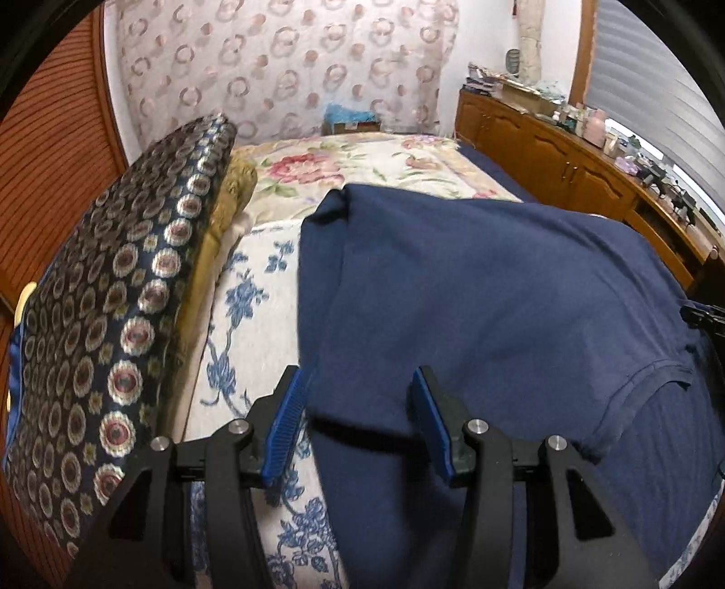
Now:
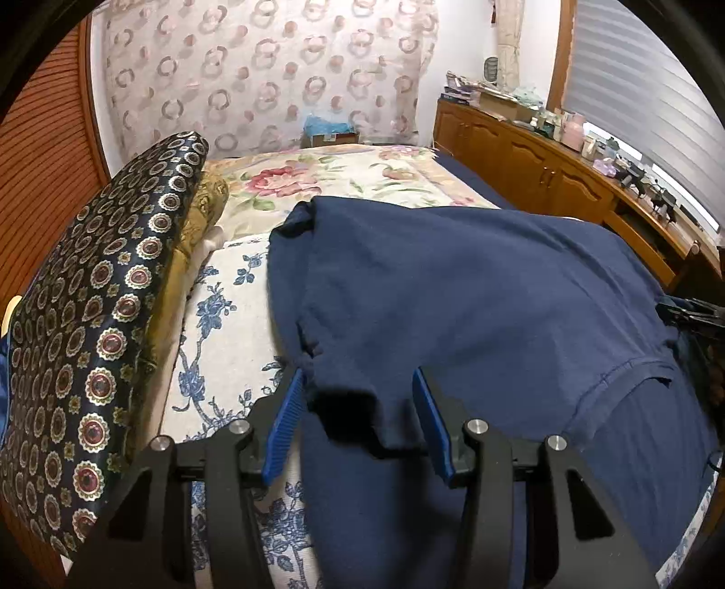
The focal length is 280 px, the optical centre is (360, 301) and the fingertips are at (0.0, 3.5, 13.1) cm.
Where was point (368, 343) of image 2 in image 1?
[401, 336]
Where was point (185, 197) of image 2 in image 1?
[214, 180]
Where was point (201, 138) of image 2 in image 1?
[229, 121]
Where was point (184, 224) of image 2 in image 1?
[214, 208]
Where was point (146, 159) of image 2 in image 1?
[170, 142]
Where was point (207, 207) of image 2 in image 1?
[236, 191]
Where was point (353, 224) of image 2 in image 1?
[387, 213]
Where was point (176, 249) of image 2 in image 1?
[206, 234]
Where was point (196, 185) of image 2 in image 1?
[225, 168]
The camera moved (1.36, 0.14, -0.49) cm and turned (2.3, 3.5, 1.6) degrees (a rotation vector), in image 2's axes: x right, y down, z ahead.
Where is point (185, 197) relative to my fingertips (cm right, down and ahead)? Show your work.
Same point in image 1: (214, 180)
Lens distortion: too large to triangulate
Depth by eye ≈ 15.1 cm
Right of the camera ≈ -11.7 cm
Down from the camera ≈ -7.0 cm
Offset = (right, down, depth) - fingertips = (-11.7, -7.0, 15.1) - (0.0, 3.5, 13.1) = (-11.7, -10.5, 2.0) cm
Between the fingers? no
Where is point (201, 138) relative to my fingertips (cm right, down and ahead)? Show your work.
Same point in image 1: (229, 121)
Lens distortion: too large to triangulate
Depth by eye ≈ 18.3 cm
Right of the camera ≈ -13.8 cm
Down from the camera ≈ -14.1 cm
Offset = (right, down, depth) - fingertips = (-13.8, -14.1, 18.3) - (0.0, 3.5, 13.1) = (-13.8, -17.6, 5.2) cm
Between the fingers? no
